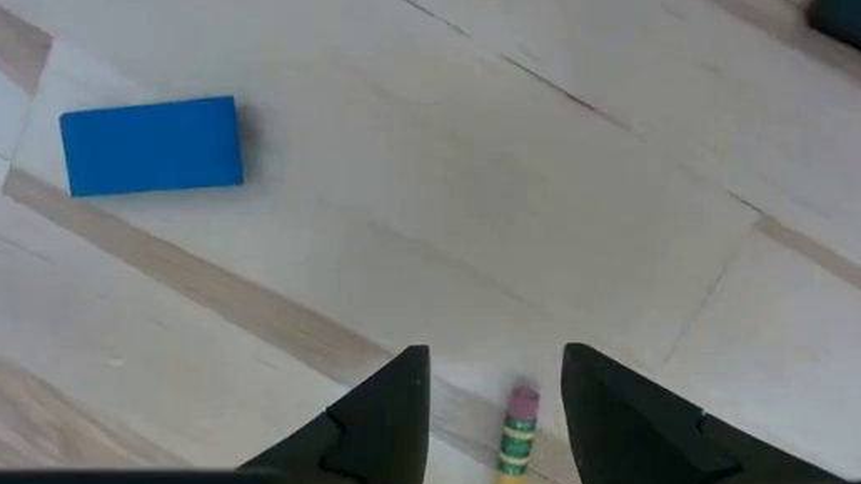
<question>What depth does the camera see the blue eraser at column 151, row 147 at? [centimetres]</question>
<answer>approx. 13.3 centimetres</answer>
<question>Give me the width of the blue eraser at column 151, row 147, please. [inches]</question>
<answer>approx. 0.8 inches</answer>
